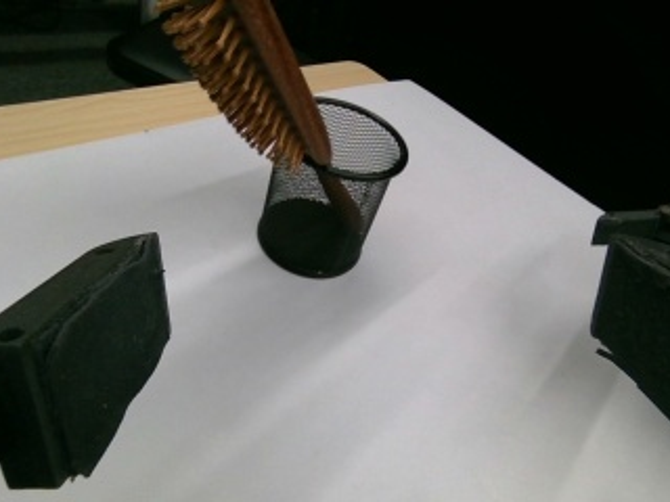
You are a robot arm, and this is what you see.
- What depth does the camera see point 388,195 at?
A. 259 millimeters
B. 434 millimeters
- B. 434 millimeters
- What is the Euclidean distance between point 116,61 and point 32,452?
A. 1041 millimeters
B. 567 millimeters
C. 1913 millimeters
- A. 1041 millimeters
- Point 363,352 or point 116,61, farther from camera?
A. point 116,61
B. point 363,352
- A. point 116,61
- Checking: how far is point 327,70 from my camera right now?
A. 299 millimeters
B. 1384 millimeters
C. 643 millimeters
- C. 643 millimeters
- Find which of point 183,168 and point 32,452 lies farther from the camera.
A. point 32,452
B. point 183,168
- B. point 183,168
